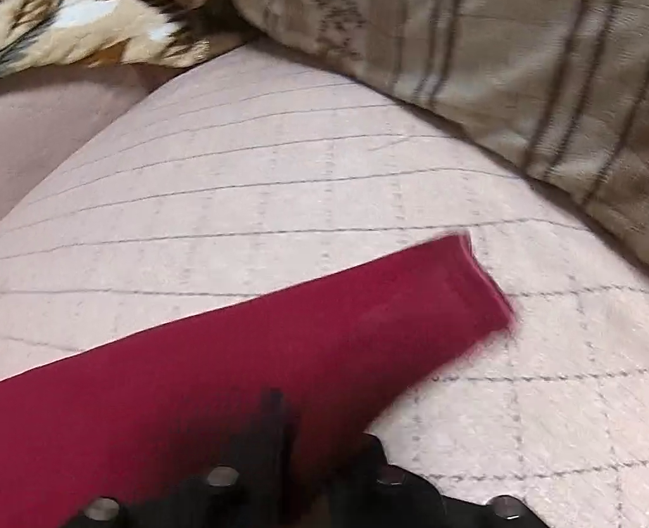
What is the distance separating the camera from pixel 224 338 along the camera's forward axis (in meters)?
0.146

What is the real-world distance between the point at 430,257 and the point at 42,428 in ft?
0.623

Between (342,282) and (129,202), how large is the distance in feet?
0.549

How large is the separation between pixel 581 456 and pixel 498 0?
7.62 inches

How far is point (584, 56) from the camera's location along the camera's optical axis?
11.9 cm

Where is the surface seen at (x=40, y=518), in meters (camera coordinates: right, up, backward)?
(-0.119, -0.105, -0.105)

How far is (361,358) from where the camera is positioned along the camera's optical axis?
0.129 m

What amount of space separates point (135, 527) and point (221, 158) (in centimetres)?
21.7

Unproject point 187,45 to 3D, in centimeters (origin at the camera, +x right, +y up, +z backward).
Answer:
(-14.7, 25.0, -37.1)

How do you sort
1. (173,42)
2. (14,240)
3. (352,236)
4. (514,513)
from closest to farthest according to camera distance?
(514,513) → (352,236) → (14,240) → (173,42)

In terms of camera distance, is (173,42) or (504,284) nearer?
(504,284)

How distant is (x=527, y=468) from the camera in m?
0.097

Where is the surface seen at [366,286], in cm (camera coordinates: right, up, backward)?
(1.6, -0.8, -14.8)

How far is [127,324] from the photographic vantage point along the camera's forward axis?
0.171 m

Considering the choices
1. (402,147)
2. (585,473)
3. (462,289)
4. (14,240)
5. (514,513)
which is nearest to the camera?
(514,513)

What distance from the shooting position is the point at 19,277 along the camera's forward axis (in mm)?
224

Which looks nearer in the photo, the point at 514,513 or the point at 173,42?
the point at 514,513

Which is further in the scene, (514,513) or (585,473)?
(585,473)

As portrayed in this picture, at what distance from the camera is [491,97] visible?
0.566 ft

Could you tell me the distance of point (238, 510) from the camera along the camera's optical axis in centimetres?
6.8

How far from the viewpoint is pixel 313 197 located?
0.636 ft

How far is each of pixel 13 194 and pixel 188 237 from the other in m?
0.317

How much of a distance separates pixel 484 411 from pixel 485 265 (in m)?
0.059
